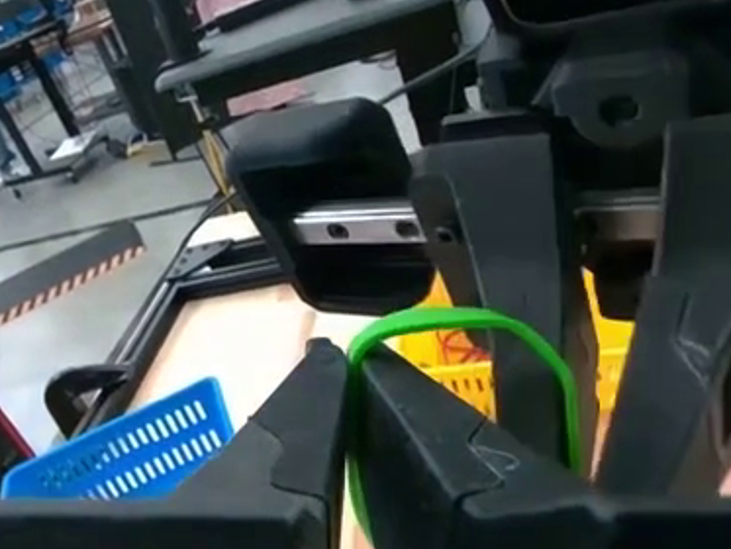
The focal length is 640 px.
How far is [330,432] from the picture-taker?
0.236ft

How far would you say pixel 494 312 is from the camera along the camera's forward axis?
10.8 cm

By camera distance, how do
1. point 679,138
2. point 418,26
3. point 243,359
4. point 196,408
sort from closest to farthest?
point 679,138
point 196,408
point 243,359
point 418,26

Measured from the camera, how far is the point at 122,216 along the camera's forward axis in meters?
3.283

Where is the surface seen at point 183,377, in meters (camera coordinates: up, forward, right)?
(-0.087, 0.527, -0.155)

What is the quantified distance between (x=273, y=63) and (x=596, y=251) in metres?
0.826

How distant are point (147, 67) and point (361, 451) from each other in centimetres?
332.9

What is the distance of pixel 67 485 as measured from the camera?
40.9cm

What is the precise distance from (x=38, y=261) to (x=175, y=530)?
11.489ft

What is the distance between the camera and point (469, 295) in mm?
139

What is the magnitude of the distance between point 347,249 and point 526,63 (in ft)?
0.226

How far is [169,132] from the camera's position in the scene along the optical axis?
11.673 feet

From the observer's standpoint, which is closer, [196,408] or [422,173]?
[422,173]

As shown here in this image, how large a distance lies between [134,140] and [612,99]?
14.825 feet

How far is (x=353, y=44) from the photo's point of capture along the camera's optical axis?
874mm

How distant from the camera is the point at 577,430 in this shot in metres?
0.108

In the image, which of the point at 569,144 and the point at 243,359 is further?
the point at 243,359

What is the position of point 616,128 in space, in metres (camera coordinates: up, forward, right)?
(0.029, 0.131, 0.049)

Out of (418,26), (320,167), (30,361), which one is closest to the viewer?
(320,167)

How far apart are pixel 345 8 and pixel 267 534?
3.173ft

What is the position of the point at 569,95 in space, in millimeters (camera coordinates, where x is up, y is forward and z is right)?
(36, 130, 40)

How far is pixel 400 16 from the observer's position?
2.792 feet

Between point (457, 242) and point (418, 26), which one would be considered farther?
point (418, 26)
